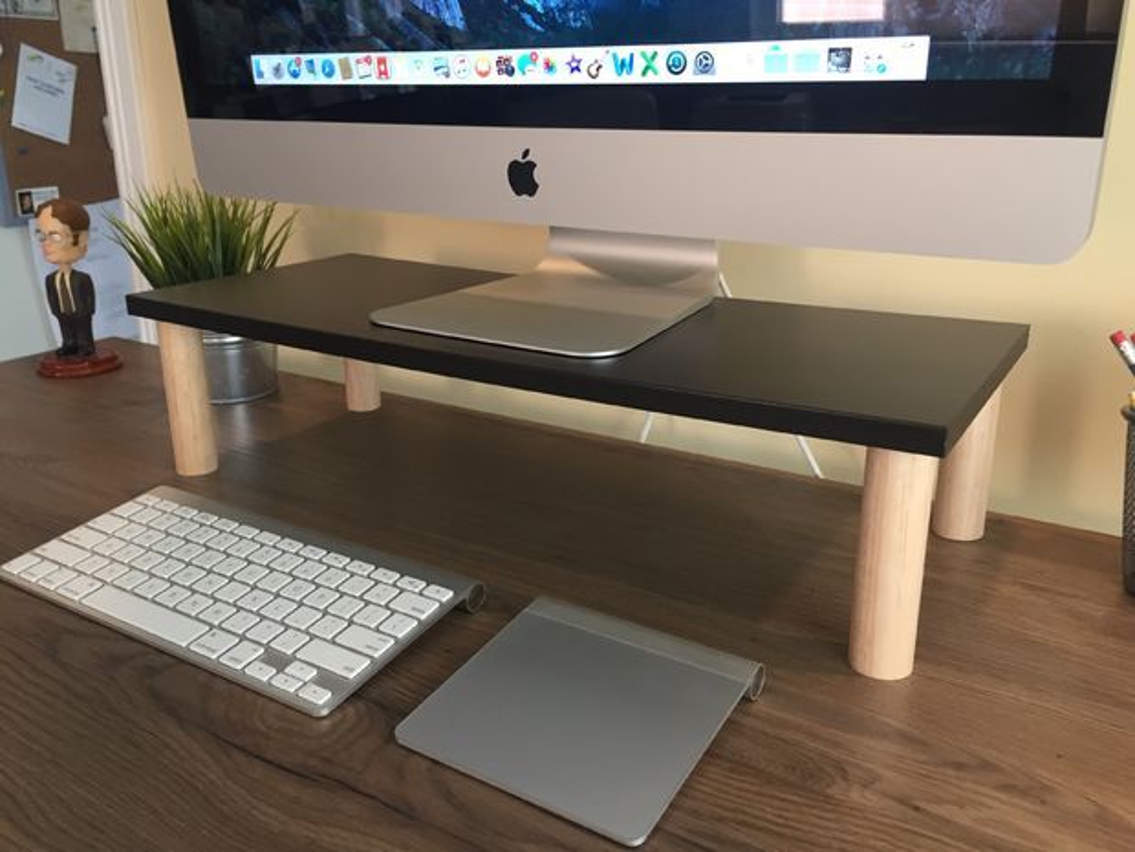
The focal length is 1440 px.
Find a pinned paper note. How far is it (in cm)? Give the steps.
Pixel: (44, 96)
Opposite edges: (35, 48), (52, 140)
Span in the image = sqrt((52 - 35)^2 + (140 - 48)^2) = 94 px
Physical span ≈ 12.7 cm
Depth = focal length * physical span / span in the image = 1440 * 12.7 / 94 = 194.6 cm
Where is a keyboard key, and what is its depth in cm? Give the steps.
Pixel: (145, 614)
Opposite edges: (86, 596), (202, 634)
Span in the image = sqrt((202 - 86)^2 + (634 - 596)^2) = 122 px
Physical span ≈ 7.9 cm
Depth = focal length * physical span / span in the image = 1440 * 7.9 / 122 = 93.2 cm
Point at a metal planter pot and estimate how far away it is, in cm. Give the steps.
Pixel: (238, 367)
Opposite edges: (202, 341), (275, 387)
Span in the image = sqrt((275 - 202)^2 + (387 - 341)^2) = 86 px
Physical span ≈ 7.8 cm
Depth = focal length * physical span / span in the image = 1440 * 7.8 / 86 = 130.6 cm
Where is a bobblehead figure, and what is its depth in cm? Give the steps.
Pixel: (70, 290)
Opposite edges: (57, 198), (81, 374)
Span in the image = sqrt((81 - 57)^2 + (374 - 198)^2) = 178 px
Physical span ≈ 16.7 cm
Depth = focal length * physical span / span in the image = 1440 * 16.7 / 178 = 135.1 cm
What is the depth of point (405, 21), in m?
1.021
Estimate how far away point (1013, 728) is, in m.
0.845
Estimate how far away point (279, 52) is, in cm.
108.5
